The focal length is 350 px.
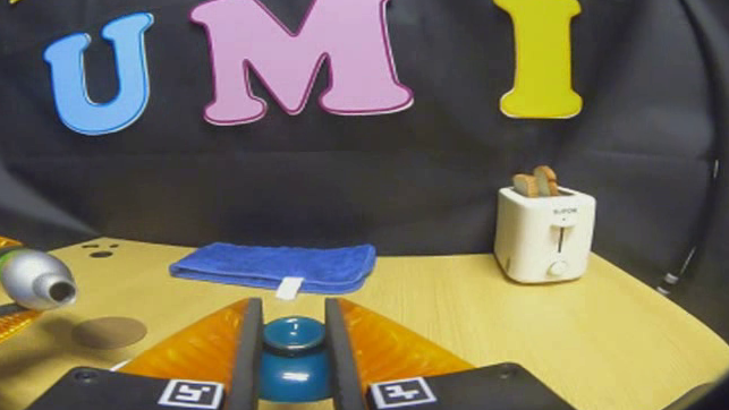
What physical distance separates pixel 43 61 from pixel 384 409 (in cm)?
97.7

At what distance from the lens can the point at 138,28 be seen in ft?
1.47

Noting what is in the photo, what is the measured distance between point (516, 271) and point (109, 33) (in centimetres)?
86.2

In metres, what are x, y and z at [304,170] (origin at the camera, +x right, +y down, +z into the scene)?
(-0.098, -0.064, 0.559)

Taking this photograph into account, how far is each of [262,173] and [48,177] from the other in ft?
2.10

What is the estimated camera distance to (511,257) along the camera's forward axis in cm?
45.1

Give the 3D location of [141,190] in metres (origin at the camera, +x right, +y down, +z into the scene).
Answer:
(-0.456, -0.029, 0.601)

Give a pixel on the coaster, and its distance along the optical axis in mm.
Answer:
[109, 333], 307 mm

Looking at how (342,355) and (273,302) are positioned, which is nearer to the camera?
(342,355)

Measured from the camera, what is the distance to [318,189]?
1.875 feet

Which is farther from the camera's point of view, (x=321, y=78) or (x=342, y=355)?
(x=321, y=78)

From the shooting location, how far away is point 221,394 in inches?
2.59

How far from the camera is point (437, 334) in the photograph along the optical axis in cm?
35.3

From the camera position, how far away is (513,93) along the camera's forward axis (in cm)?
45.6

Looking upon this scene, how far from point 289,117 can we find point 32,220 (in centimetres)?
79.3

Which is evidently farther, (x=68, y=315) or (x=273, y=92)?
(x=273, y=92)

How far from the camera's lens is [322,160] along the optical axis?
1.797ft

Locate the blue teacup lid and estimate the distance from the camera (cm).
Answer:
[293,358], 11.5 cm

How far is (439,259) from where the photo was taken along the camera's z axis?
574 millimetres
